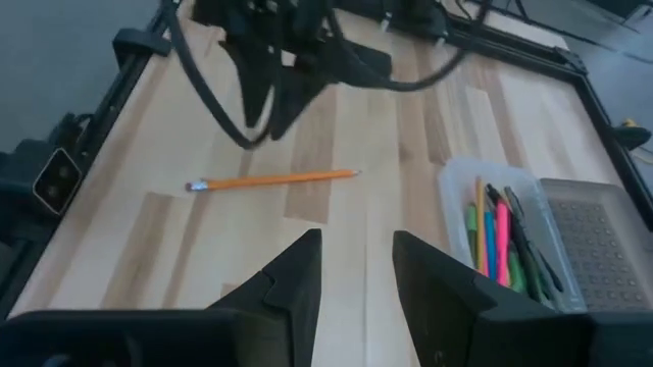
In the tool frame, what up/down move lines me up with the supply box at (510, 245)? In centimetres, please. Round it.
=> Down by 14 cm
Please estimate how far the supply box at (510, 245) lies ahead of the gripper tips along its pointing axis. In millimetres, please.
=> ~232 mm
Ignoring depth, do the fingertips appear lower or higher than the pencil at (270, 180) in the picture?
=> Lower
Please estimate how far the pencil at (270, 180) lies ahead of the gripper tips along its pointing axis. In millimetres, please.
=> ~231 mm
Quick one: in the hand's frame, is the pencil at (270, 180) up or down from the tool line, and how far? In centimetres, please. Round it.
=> Down by 6 cm
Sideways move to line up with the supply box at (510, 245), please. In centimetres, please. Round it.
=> Right by 20 cm
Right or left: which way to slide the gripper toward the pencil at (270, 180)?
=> Left
